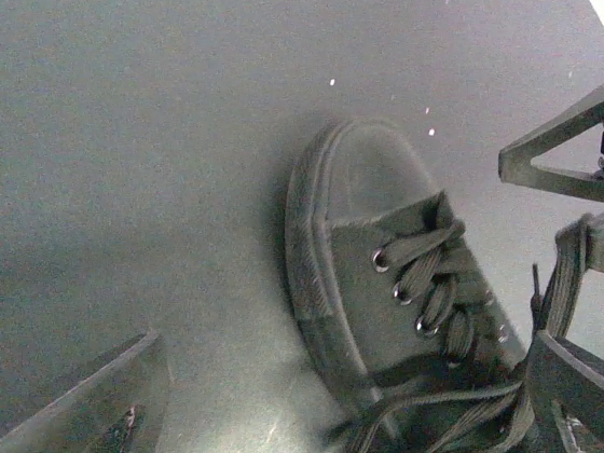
Query: How much more must the gripper move forward for its fingers to be level with the shoe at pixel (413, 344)? No need to be exact. Answer in a sentence.
Result: The shoe lies ahead of the gripper tips, along the gripper axis, by 6 centimeters.
Query: Are you pointing at the shoe closely enough that the miss is under 3 centimeters? Return a boolean.
Result: False
